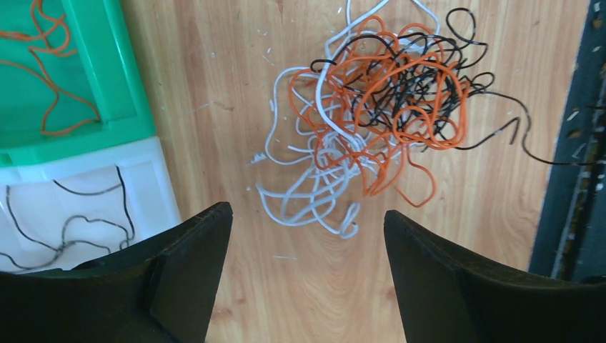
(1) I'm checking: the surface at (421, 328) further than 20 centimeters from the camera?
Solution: No.
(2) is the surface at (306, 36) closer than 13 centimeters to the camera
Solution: No.
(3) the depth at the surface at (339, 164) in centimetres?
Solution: 24.1 centimeters.
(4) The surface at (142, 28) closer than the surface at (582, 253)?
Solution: Yes.
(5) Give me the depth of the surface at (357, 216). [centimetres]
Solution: 25.7 centimeters.
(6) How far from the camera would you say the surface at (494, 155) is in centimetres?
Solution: 23.4 centimeters.
